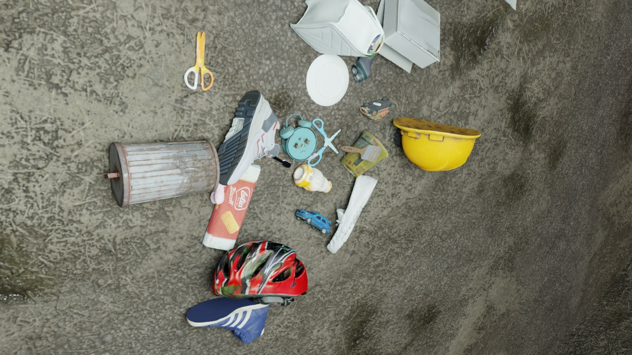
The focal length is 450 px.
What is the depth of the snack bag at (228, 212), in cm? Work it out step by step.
Opposite edges: (252, 164), (222, 249)
Physical span parallel to the image plane ≈ 22.1 cm
Apparent span = √((252 − 222)² + (249 − 164)²) = 90 px
Distance = focal length × physical span / apparent span = 450 × 22.1 / 90 = 110.5 cm
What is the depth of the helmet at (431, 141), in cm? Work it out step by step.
Opposite edges: (392, 119), (480, 136)
Physical span parallel to the image plane ≈ 25.2 cm
Apparent span = √((480 − 392)² + (136 − 119)²) = 90 px
Distance = focal length × physical span / apparent span = 450 × 25.2 / 90 = 126.0 cm
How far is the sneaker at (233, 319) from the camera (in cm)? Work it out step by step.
Opposite edges: (188, 310), (263, 333)
Physical span parallel to the image plane ≈ 20.4 cm
Apparent span = √((263 − 188)² + (333 − 310)²) = 78 px
Distance = focal length × physical span / apparent span = 450 × 20.4 / 78 = 117.7 cm
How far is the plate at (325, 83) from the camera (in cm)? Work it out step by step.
Opposite edges: (327, 54), (327, 106)
Physical span parallel to the image plane ≈ 13.5 cm
Apparent span = 106 − 54 = 52 px
Distance = focal length × physical span / apparent span = 450 × 13.5 / 52 = 116.8 cm
